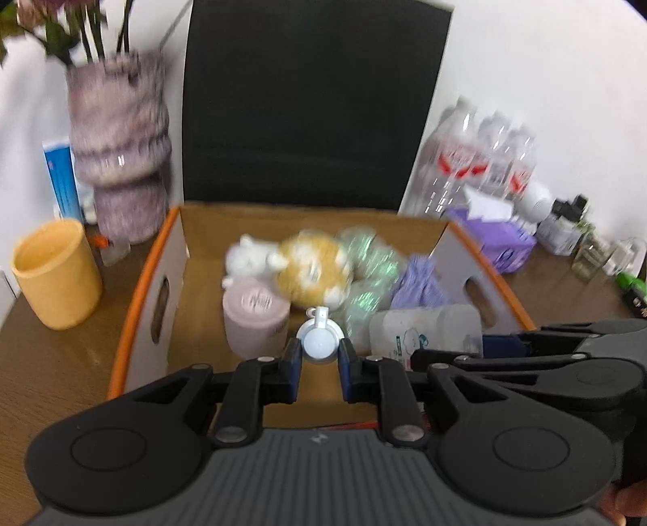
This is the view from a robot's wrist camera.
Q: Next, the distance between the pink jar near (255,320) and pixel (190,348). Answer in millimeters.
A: Approx. 77 mm.
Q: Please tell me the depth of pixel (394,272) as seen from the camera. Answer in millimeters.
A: Approx. 302 mm.
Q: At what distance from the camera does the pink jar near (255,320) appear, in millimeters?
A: Approx. 224 mm.
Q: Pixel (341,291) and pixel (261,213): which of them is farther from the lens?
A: Pixel (261,213).
